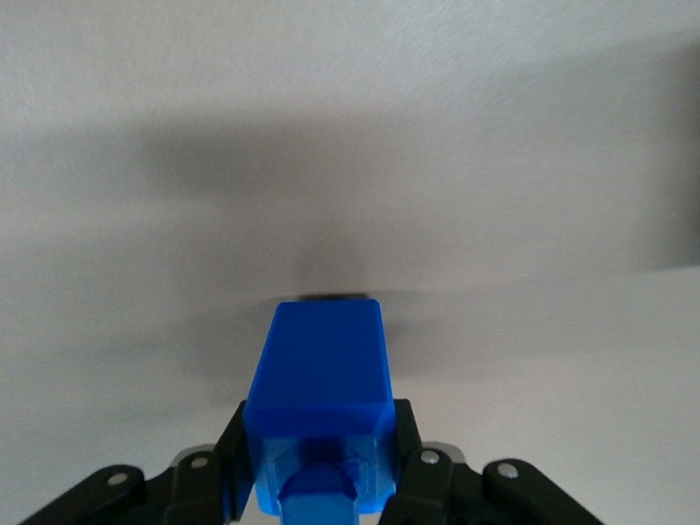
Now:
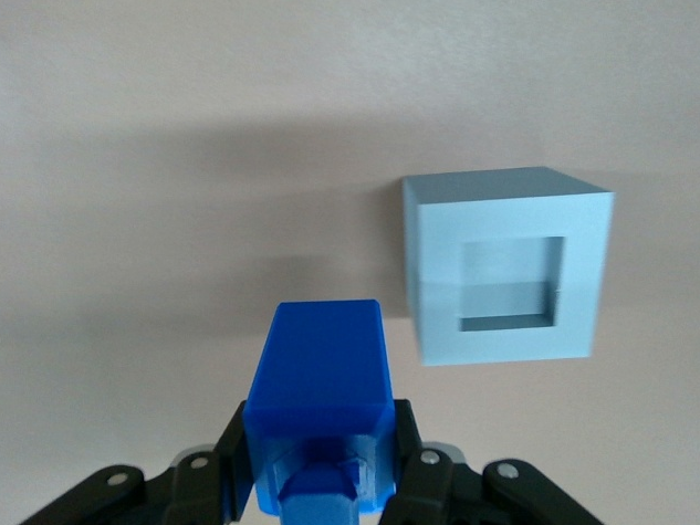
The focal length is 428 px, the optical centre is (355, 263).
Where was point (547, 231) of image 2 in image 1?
out of view
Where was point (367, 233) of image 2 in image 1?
[664, 133]
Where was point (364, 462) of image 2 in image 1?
moved
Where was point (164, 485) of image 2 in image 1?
on the gripper
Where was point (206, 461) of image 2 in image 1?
on the gripper
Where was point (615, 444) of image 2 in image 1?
out of view
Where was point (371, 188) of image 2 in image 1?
[687, 49]
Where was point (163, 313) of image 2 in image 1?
[318, 290]
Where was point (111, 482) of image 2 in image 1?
on the gripper
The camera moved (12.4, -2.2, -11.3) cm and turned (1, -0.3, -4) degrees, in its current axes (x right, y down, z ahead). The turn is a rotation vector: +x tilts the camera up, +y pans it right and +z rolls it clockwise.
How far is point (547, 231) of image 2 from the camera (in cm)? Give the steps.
Same point in image 1: out of view, so can't triangulate
Depth by eye ≈ 20.3 cm
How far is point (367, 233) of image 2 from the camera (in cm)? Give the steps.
Same point in image 1: (664, 133)
Lens distortion: small
Corrected for the turn = (664, 133) rotated by (-1, 0.3, 4) degrees = (674, 163)
Disparity in x = 674 - 367 = 307 px
Pixels from centre = 674 - 355 = 319 px
Depth = (focal length × move right - pixels from centre × move ahead) / disparity = (428 × 12.4 - 319 × (-11.3)) / 307 = (5307.2 - (-3604.7)) / 307 = 8911.9 / 307 = 29.0 cm
